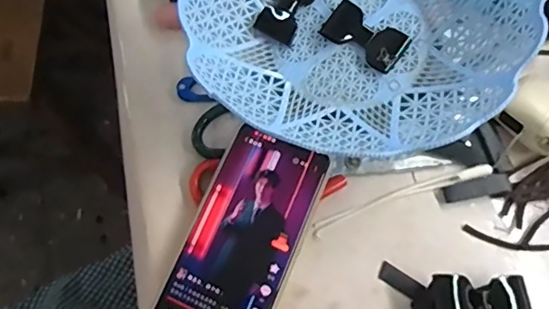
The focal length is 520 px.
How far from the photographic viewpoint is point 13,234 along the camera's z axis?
104.1 centimetres

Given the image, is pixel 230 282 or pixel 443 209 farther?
pixel 443 209

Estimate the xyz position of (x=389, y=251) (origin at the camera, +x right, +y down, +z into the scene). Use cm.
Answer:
(8.2, 6.9, 39.2)

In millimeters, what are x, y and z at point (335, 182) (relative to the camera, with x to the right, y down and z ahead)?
(45, 20, 401)

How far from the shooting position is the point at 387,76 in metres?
0.410

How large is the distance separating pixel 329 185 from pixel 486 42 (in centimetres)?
15.6

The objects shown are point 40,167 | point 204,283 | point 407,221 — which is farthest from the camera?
point 40,167

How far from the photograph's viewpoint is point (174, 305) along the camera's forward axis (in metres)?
0.356

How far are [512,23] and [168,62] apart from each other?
265 millimetres

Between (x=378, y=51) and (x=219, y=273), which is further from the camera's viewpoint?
(x=378, y=51)

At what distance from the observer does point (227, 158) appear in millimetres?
387

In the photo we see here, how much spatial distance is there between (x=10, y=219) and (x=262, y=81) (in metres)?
0.851

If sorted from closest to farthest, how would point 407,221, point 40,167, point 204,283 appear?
point 204,283 → point 407,221 → point 40,167

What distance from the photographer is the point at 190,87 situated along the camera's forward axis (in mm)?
422

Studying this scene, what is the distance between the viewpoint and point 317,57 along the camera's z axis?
0.422 meters

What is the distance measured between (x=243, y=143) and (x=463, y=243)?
0.176 metres

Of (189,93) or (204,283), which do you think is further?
(189,93)

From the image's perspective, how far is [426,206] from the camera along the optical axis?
406mm

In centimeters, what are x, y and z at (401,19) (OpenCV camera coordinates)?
(10.3, -11.1, 42.5)

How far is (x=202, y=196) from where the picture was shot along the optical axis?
0.381 meters

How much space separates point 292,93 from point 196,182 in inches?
4.05

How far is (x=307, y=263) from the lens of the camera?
38.4 cm

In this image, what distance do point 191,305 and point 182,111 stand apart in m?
0.151
